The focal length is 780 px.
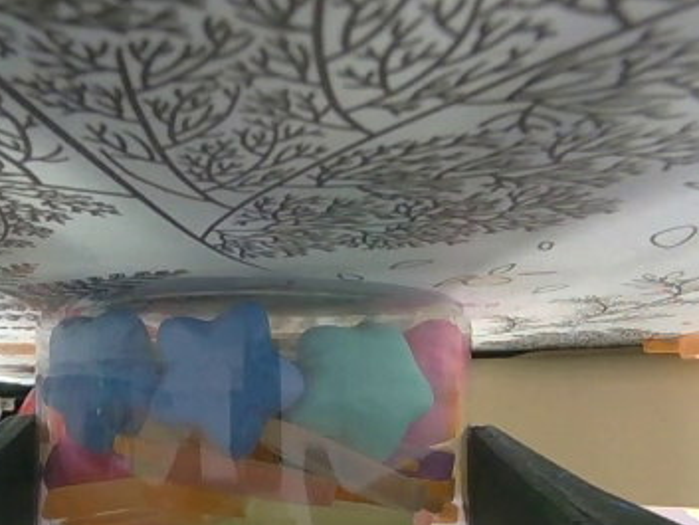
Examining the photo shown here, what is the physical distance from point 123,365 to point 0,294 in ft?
0.095

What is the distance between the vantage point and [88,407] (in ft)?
0.377

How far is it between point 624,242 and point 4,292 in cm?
9.5

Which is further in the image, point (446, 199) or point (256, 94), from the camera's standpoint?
point (446, 199)

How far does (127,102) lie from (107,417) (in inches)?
2.88

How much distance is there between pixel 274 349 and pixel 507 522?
0.041m

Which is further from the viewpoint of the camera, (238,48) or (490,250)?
(490,250)

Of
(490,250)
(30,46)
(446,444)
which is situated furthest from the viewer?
(446,444)

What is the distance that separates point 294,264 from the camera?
0.107 meters

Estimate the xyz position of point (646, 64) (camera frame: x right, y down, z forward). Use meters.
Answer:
(0.018, -0.012, 0.050)

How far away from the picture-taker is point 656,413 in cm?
22.0

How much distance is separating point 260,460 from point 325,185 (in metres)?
0.054

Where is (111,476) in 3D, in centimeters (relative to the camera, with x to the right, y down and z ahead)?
(-3.5, 3.2, 11.1)

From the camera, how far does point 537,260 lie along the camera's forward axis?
0.353ft

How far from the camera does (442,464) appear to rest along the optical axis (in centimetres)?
12.8

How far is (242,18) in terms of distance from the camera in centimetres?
4.2

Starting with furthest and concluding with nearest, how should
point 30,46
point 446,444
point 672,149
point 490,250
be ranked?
point 446,444 → point 490,250 → point 672,149 → point 30,46

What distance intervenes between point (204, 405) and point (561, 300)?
0.225ft

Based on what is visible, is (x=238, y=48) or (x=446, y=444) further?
(x=446, y=444)

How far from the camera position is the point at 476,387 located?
0.236 metres

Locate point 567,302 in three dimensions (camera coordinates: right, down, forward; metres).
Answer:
(0.039, 0.007, 0.146)

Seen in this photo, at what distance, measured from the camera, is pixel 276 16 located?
0.138 ft

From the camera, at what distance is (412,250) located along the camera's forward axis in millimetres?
100
